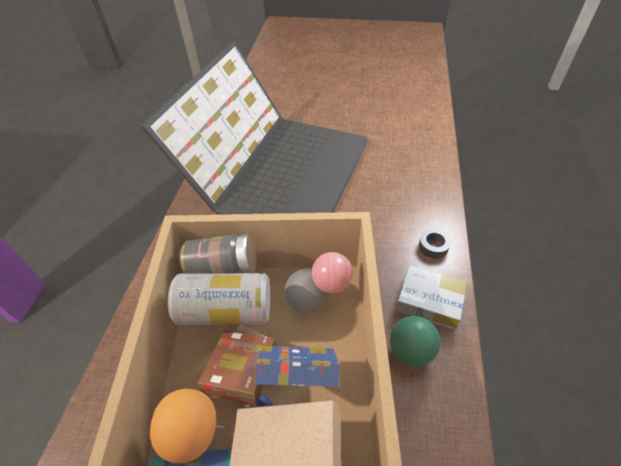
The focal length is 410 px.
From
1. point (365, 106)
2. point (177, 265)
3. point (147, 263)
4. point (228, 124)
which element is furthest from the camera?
point (365, 106)

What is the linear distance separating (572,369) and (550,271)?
15.72 inches

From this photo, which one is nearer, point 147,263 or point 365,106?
point 147,263

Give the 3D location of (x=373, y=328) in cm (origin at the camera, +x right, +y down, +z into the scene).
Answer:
(7.4, 11.1, 48.0)

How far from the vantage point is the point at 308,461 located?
40.7 centimetres

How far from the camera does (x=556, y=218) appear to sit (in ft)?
5.878

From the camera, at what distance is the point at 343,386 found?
0.553 m

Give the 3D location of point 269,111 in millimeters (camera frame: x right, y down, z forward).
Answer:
(-90, -268, 909)

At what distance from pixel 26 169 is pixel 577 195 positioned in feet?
8.797

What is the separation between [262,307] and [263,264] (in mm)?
170

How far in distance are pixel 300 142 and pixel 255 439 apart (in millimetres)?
606

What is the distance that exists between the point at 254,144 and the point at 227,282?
16.52 inches

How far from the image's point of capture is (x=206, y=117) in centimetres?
76.3

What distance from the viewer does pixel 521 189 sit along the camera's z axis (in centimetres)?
191.2

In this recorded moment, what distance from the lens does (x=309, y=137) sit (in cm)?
89.2

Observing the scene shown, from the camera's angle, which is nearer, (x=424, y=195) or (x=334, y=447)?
(x=334, y=447)

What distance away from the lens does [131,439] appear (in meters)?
0.460

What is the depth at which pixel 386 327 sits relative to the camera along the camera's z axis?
61.1cm

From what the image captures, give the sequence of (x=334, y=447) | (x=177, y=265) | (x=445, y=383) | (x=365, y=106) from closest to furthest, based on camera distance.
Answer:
1. (x=334, y=447)
2. (x=445, y=383)
3. (x=177, y=265)
4. (x=365, y=106)

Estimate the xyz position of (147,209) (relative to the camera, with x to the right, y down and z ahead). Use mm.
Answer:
(-753, -109, 1896)

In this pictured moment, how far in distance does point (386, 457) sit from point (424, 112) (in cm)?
78.0

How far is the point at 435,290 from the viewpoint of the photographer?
2.016ft

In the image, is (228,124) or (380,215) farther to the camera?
(228,124)
